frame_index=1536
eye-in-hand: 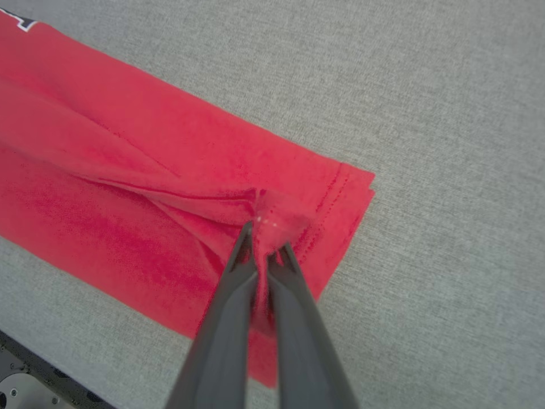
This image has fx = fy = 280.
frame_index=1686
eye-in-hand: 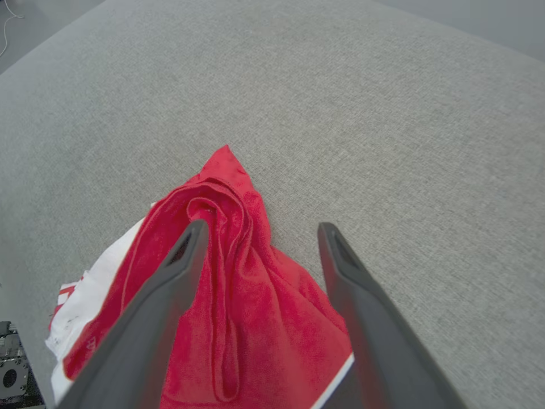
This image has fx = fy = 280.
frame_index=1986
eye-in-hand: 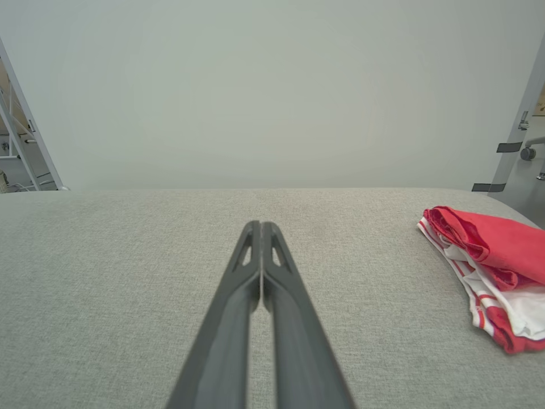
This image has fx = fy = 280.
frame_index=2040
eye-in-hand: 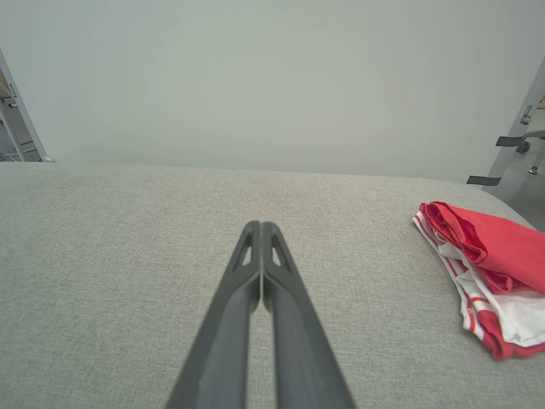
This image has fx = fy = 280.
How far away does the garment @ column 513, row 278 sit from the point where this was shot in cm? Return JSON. {"result_cm": 25.4}
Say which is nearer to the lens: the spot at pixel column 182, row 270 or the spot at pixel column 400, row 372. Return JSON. {"result": "spot at pixel column 400, row 372"}
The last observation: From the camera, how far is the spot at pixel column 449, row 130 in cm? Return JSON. {"result_cm": 60.9}
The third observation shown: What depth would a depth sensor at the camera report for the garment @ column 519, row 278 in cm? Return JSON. {"result_cm": 26.0}
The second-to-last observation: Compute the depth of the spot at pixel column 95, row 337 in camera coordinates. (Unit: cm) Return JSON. {"result_cm": 24.0}
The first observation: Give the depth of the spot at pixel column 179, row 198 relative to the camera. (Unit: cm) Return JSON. {"result_cm": 15.0}
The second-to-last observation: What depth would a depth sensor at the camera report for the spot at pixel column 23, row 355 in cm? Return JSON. {"result_cm": 22.5}
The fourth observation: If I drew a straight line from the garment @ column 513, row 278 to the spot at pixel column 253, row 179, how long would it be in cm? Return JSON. {"result_cm": 34.1}
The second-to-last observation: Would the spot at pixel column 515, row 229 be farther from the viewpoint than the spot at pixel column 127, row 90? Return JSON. {"result": false}
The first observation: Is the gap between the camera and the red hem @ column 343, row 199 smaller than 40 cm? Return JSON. {"result": true}
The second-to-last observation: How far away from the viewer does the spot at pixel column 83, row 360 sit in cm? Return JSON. {"result_cm": 22.2}
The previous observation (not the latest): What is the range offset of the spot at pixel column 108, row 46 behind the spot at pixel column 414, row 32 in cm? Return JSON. {"result_cm": 8.2}
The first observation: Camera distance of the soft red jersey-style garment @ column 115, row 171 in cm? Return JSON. {"result_cm": 15.5}
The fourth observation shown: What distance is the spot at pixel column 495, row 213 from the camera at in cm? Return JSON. {"result_cm": 42.3}
